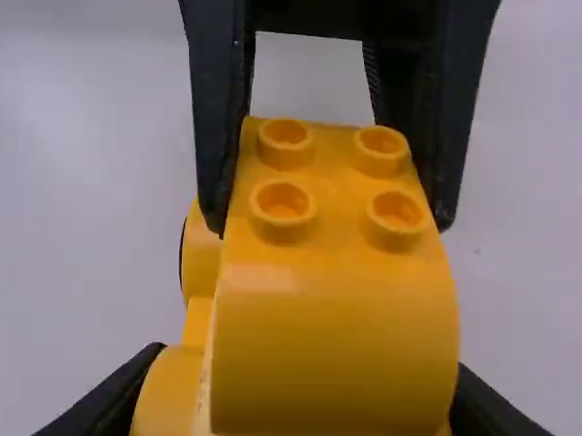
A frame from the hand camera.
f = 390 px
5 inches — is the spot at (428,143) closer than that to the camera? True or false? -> True.
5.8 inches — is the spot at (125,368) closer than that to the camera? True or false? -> True.
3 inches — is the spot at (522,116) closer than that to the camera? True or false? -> False.
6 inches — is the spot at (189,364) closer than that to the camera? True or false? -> True.
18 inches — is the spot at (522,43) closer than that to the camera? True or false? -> True.
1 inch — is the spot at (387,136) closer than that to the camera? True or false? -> False.
